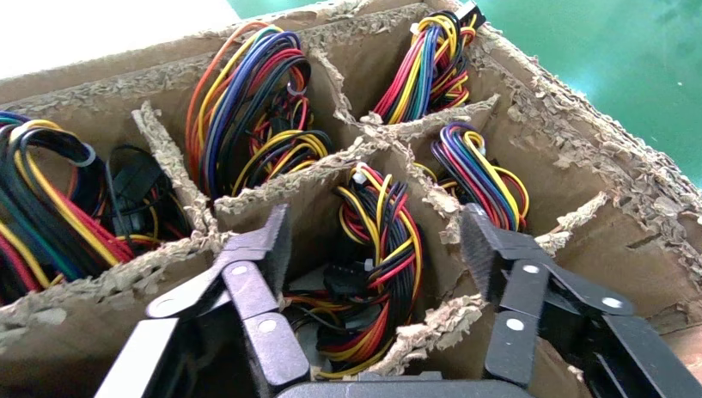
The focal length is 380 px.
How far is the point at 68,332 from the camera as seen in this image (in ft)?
0.397

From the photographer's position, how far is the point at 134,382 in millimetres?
70

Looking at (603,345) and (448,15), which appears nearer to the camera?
(603,345)

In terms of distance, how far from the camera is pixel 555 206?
0.664 ft

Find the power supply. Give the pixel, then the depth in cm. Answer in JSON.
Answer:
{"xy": [375, 270], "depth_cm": 16.8}

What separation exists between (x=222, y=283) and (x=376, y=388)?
58 millimetres

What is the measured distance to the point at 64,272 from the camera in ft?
0.446

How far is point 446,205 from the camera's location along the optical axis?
160 mm

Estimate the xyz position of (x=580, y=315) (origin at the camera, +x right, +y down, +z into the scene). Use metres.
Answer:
(0.059, 0.030, 0.095)

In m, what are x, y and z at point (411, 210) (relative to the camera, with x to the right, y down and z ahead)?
(0.027, 0.005, 0.168)

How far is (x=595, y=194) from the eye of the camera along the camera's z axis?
0.617ft

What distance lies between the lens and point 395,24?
208 mm

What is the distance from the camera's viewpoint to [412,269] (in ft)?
0.537

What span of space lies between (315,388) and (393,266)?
0.102 m

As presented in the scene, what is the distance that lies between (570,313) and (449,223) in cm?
6.7

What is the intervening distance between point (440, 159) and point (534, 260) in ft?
0.251

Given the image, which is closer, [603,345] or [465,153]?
[603,345]

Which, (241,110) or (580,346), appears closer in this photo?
(580,346)
